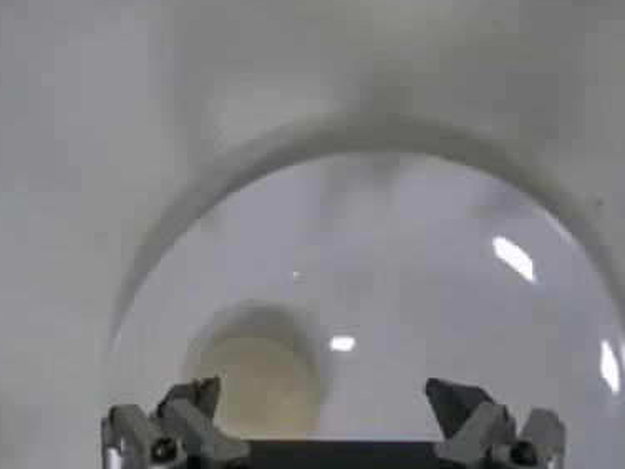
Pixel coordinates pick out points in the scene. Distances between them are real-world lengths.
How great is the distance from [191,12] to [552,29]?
0.212 m

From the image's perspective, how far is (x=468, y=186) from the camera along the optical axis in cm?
31.7

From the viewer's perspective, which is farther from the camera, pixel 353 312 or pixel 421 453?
pixel 353 312

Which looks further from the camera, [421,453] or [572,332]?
[572,332]

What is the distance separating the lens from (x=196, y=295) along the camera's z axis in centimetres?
30.8

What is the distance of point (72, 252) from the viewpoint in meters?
0.313

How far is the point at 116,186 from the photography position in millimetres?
313

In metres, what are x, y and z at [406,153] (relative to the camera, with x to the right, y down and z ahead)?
(0.054, -0.046, 0.313)

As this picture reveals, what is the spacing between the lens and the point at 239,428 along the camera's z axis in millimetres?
316

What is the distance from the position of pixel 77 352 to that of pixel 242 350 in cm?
9.9

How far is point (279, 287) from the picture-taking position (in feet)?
1.040

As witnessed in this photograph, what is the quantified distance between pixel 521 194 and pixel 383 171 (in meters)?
0.085

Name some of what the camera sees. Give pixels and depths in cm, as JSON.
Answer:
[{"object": "baozi", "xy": [257, 377], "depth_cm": 31.9}, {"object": "plate", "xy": [426, 277], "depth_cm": 32.5}]

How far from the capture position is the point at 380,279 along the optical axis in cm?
32.3

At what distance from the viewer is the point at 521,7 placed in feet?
1.071

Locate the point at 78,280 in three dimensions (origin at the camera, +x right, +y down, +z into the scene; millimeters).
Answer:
(-137, 27, 314)

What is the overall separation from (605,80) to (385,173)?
14.9cm
